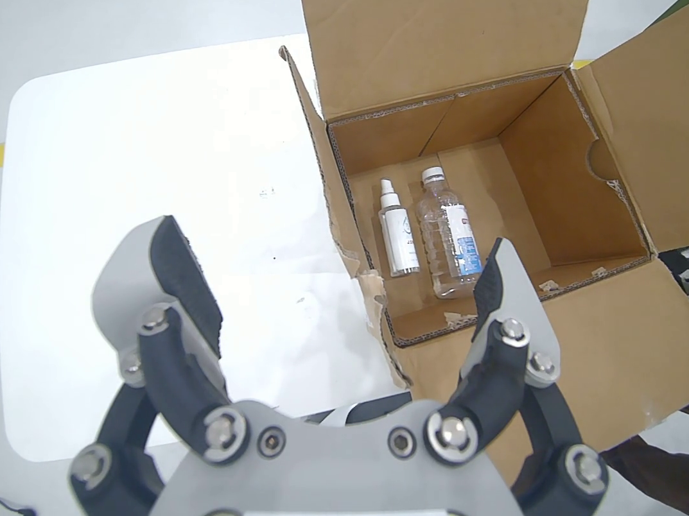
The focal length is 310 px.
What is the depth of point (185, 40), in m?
1.216
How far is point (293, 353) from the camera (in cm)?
41.7
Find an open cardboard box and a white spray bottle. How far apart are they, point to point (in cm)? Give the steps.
Open cardboard box: at (613, 346), depth ≈ 25.6 cm
White spray bottle: at (399, 231), depth ≈ 41.6 cm
Offset in the image plane ≈ 18.9 cm
Depth offset = 41.6 − 25.6 = 16.0 cm
Total distance = √(offset in the image plane² + depth offset²) = √(18.9² + 16.0²) = 24.8 cm
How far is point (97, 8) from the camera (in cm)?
122.8
